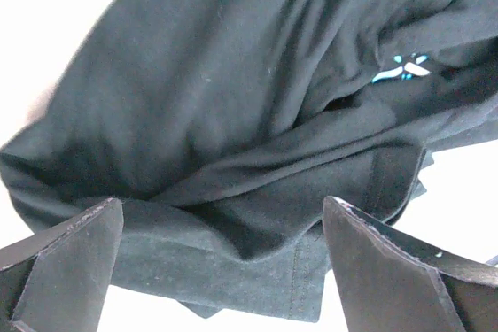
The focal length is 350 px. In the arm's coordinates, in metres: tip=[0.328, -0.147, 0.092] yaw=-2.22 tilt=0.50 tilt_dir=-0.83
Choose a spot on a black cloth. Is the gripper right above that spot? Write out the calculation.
Black cloth: at (217, 104)
Where the gripper would land: (212, 153)
Gap right in the image ≈ 0.004 m
Gap up in the image ≈ 0.028 m
Image right, in the arm's axes = (cos(yaw), sin(yaw)) = (cos(-2.22), sin(-2.22)) = (-0.605, -0.797)
Image up, in the arm's axes = (-sin(yaw), cos(yaw)) = (0.797, -0.605)
Move = gap right × image right + gap up × image up = 0.004 × (-0.605, -0.797) + 0.028 × (0.797, -0.605) = (0.020, -0.020) m
Goal = tip + move = (0.328, -0.147) + (0.020, -0.020) = (0.348, -0.167) m
Distance to move = √(0.020² + (-0.020)²) = 0.028 m
Lined up (within 0.02 m)? 0.028 ≥ 0.02, so no
